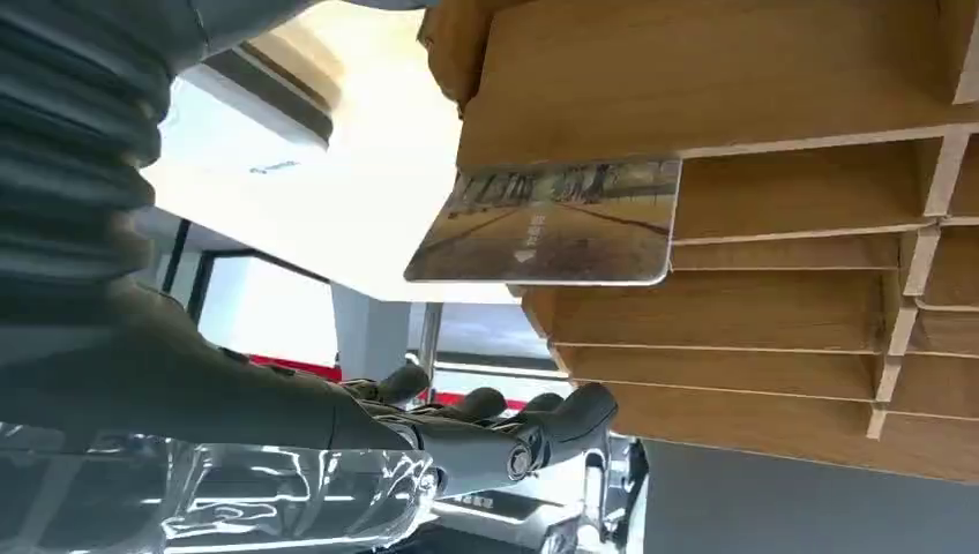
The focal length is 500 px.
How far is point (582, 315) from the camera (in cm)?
18.5
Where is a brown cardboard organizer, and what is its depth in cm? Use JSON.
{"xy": [739, 81], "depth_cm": 10.7}
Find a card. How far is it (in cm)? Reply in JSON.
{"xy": [555, 223], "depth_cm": 10.6}
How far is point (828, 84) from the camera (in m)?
0.10
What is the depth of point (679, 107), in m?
0.11
